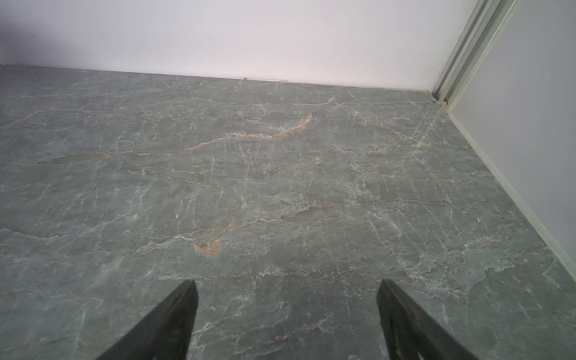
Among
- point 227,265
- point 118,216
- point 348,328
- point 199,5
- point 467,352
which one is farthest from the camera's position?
point 199,5

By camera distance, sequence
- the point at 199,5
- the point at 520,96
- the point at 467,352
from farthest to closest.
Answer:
the point at 199,5, the point at 520,96, the point at 467,352

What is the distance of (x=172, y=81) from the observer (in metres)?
0.377

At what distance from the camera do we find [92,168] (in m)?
0.236

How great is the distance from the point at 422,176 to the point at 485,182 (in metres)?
0.072

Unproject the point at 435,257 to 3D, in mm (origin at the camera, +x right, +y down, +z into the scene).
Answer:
(127, 62, 186)

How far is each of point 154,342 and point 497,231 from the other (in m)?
0.278

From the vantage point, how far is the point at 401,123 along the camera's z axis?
1.034 ft

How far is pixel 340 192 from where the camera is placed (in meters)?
0.227

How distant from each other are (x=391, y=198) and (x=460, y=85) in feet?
0.967

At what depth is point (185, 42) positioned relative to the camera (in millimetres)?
368

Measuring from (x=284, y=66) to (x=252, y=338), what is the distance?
37.8 centimetres

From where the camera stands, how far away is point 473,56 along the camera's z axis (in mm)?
350

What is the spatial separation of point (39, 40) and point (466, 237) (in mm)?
717

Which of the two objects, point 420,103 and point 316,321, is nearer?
point 316,321

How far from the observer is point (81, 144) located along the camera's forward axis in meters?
0.261

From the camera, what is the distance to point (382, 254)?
0.608ft

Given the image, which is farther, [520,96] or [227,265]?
[520,96]

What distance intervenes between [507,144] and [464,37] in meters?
0.179

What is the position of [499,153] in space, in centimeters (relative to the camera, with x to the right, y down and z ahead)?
(28.7, -3.4, 28.9)

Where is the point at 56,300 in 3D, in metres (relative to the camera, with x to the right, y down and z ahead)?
(-0.168, 0.081, 0.154)

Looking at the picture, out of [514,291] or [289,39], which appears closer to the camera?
[514,291]

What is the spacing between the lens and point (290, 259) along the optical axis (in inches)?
7.06
